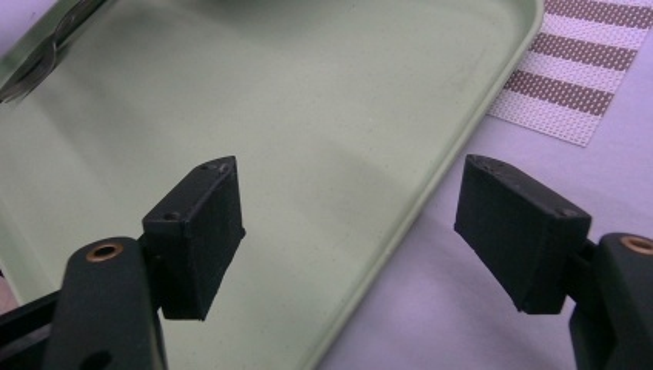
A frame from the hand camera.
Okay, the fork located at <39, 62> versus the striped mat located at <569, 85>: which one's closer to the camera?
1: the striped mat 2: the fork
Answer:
1
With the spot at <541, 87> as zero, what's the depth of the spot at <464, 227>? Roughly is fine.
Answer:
-4 cm.
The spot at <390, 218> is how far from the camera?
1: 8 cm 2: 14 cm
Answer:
2
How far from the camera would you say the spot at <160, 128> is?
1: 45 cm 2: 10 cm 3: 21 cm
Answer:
3
